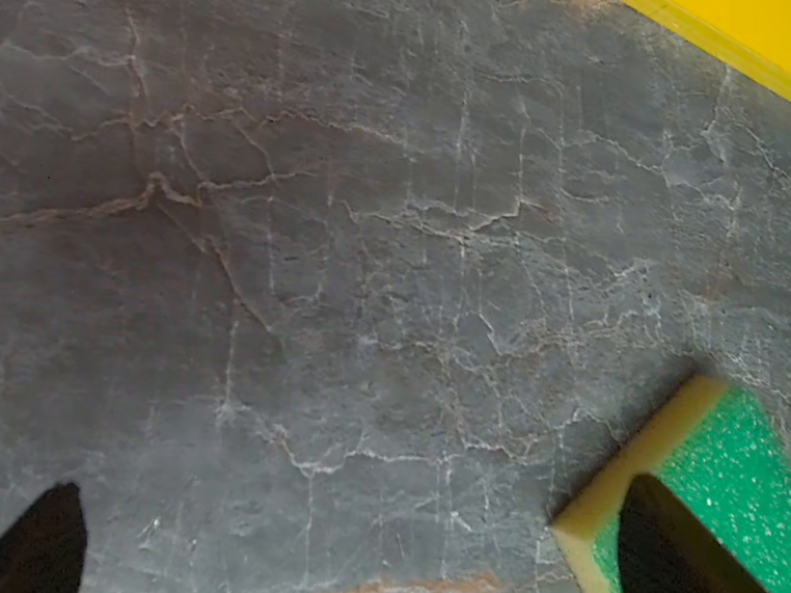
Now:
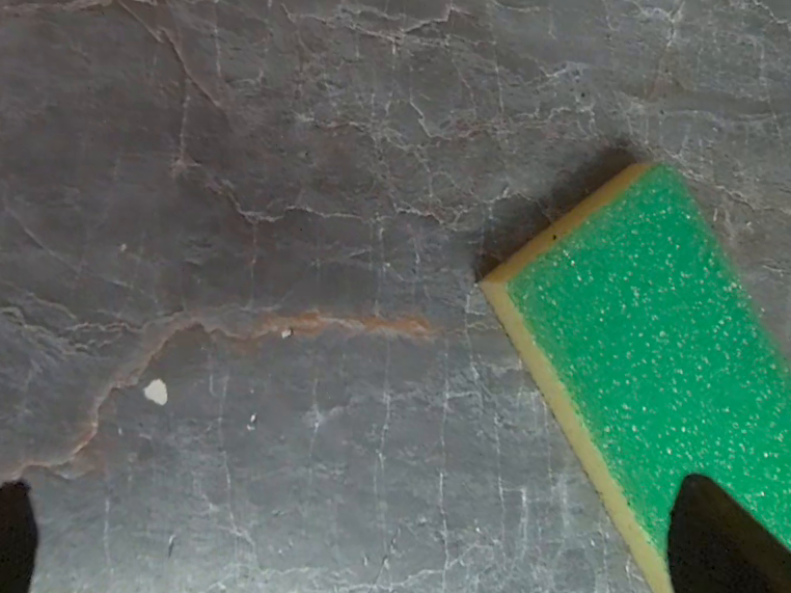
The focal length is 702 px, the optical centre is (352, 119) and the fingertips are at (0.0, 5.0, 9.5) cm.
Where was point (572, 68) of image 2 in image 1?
[639, 265]
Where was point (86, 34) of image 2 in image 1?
[116, 247]
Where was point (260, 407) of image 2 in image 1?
out of view
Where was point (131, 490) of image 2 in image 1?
out of view
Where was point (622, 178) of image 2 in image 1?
[694, 396]
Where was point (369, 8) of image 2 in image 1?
[436, 203]
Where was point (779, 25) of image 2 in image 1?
out of view
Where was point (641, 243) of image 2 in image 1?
[725, 485]
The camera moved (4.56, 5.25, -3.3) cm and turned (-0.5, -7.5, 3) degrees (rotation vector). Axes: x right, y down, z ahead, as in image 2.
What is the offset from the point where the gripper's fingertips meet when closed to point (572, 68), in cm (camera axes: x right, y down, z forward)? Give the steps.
Same point in image 1: (639, 265)
Lens distortion: small
With the camera's turn undone = (639, 265) rotated by (0.5, 7.5, -3) degrees = (760, 249)
Parallax in x = 760 - 572 = 188 px
Pixels from centre = 760 - 352 = 408 px
Depth = (focal length * move right - pixels from centre * move ahead) / parallax = (702 * 4.56 - 408 * (-3.3)) / 188 = (3201.12 - (-1346.4)) / 188 = 4547.52 / 188 = 24.2 cm
Right of the camera ~ 7.6 cm
Down from the camera ~ -1.6 cm
From the fingertips = (right, down, depth) - fingertips = (7.6, -1.6, 24.2) - (0.0, 5.0, 9.5) = (7.6, -6.6, 14.7) cm
Between the fingers? no
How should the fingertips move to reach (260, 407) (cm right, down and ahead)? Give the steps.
Same point in image 1: out of view, so can't triangulate
Estimated depth ~ 19.9 cm
Right of the camera ~ -2.6 cm
Down from the camera ~ 7.7 cm
From the fingertips = (right, down, depth) - fingertips = (-2.6, 7.7, 19.9) - (0.0, 5.0, 9.5) = (-2.6, 2.7, 10.4) cm
Between the fingers? no
